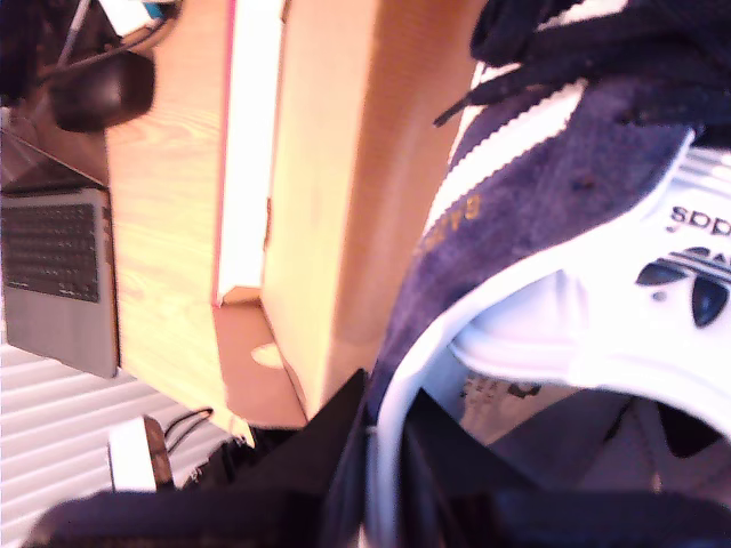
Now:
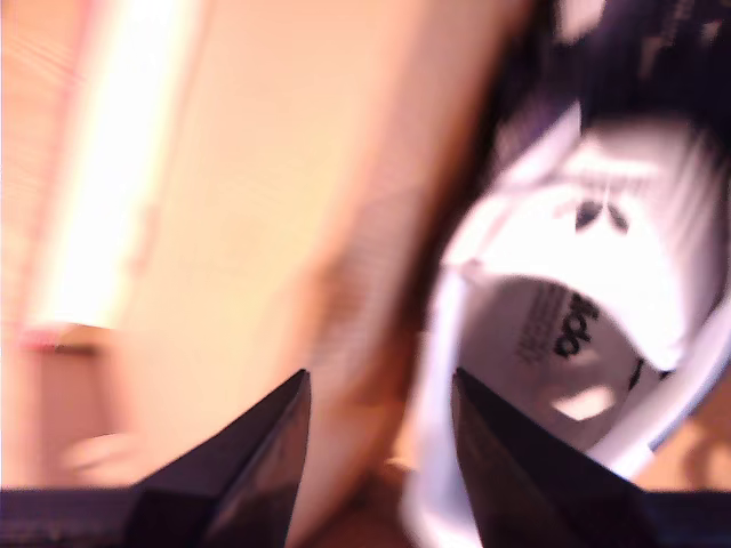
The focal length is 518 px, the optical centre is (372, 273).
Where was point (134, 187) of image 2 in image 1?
[254, 194]
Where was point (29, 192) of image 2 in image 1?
[193, 213]
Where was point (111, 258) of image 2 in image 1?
[249, 245]
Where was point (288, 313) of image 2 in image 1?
[334, 244]
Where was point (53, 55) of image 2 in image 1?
[190, 115]
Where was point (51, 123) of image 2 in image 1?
[198, 163]
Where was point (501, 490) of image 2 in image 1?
on the gripper
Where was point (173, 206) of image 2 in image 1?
[278, 201]
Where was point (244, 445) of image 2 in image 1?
on the gripper
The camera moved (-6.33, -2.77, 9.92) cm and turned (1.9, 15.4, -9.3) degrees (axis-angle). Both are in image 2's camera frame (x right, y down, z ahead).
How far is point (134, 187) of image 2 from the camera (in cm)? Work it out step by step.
Same point in image 1: (254, 194)
Lens distortion: small
Corrected for the turn = (254, 194) rotated by (-1.9, -15.4, 9.3) degrees = (111, 173)
Disparity in x = 111 - 134 = -23 px
Pixels from centre = 111 - 372 = -261 px
Depth = (focal length · move right - pixels from centre · move ahead) / disparity = (518 · (-6.33) - (-261) · 9.92) / (-23) = (-3278.94 - (-2589.12)) / (-23) = -689.82 / (-23) = 30.0 cm
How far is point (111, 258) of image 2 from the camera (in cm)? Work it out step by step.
Same point in image 1: (249, 245)
Lens distortion: small
Corrected for the turn = (249, 245) rotated by (-1.9, -15.4, 9.3) degrees = (95, 226)
Disparity in y = 226 - 258 = -32 px
Pixels from centre = 226 - 273 = -47 px
Depth = (focal length · move down - pixels from centre · move ahead) / disparity = (518 · (-2.77) - (-47) · 9.92) / (-32) = (-1434.86 - (-466.24)) / (-32) = -968.62 / (-32) = 30.3 cm
